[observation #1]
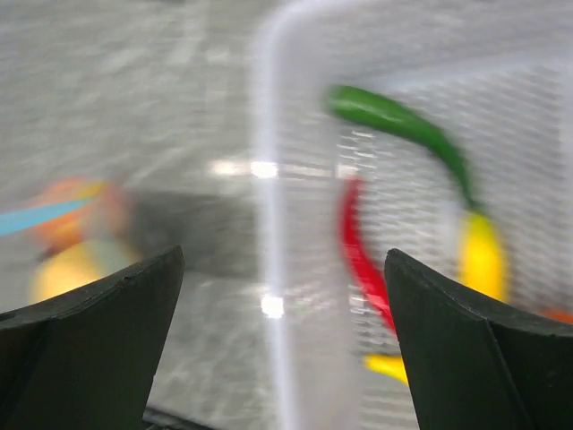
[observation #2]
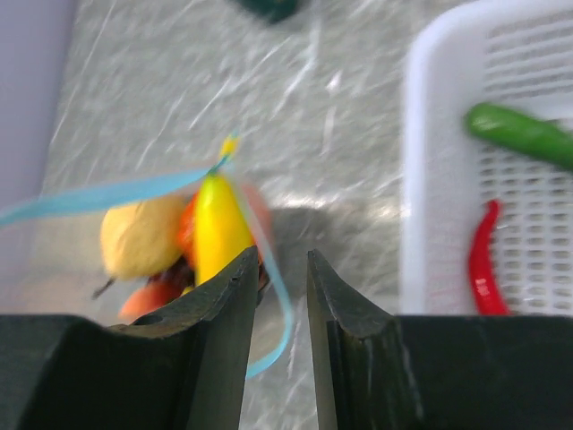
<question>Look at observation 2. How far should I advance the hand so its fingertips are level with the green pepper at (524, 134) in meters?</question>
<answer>0.130 m in the pointing direction.</answer>
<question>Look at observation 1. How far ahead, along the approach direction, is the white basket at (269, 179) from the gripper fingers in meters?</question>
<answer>That'd be 0.101 m.</answer>
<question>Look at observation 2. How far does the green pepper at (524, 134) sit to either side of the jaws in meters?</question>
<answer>Just about 0.175 m to the right.</answer>
